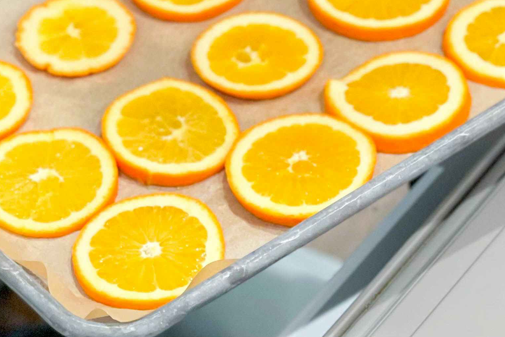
[INFO] true width of the sliced orange near x=147, y=249 (inches): 3
[INFO] the sliced orange near x=147, y=249 z-depth (inches): 33
